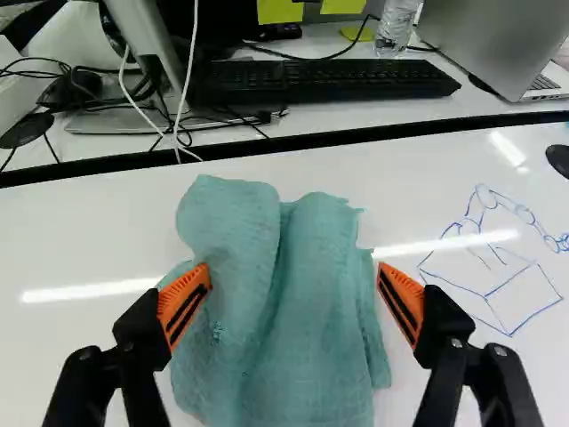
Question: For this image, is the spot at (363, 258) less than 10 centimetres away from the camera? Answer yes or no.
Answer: No

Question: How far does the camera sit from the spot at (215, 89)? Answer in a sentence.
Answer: From the lens, the spot at (215, 89) is about 31.5 centimetres away.

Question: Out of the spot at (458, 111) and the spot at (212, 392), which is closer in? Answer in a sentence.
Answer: When the spot at (458, 111) and the spot at (212, 392) are compared by distance to the camera, the closer is the spot at (212, 392).

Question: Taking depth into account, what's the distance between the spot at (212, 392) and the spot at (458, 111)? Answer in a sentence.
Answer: As the crow flies, the spot at (212, 392) to the spot at (458, 111) is 49.4 centimetres.

